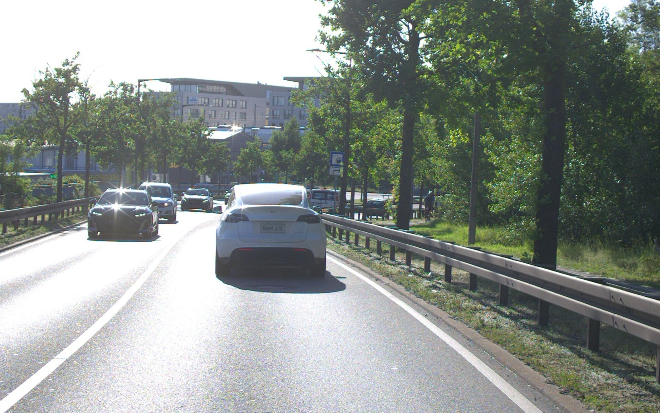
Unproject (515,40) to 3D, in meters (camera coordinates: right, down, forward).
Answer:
(2.44, -2.08, 15.30)

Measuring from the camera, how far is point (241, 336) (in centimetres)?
1207

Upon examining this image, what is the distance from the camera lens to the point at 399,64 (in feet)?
85.2

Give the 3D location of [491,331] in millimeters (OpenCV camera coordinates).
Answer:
(1683, 1318, 12107)

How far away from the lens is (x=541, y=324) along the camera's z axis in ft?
42.3

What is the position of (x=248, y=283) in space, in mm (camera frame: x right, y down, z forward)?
(-1247, 1269, 18610)

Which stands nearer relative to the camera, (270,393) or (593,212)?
(270,393)

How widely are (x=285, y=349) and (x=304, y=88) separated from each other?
1102 inches

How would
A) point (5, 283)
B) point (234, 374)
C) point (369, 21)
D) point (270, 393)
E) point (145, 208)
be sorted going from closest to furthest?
point (270, 393) → point (234, 374) → point (5, 283) → point (369, 21) → point (145, 208)

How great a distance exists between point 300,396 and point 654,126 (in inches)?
983

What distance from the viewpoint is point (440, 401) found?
8437 millimetres

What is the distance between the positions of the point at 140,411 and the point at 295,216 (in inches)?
445

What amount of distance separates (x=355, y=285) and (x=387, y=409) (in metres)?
10.5

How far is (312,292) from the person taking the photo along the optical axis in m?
17.3

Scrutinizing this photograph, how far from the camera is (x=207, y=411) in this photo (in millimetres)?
8043

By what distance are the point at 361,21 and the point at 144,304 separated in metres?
12.4

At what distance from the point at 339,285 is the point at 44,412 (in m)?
10.9

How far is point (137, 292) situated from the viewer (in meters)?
17.1

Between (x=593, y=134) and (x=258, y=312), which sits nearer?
(x=258, y=312)

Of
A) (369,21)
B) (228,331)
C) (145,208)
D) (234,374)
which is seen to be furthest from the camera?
(145,208)

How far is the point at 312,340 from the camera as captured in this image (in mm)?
11760

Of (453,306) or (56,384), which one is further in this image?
(453,306)

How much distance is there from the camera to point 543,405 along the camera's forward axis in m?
8.39
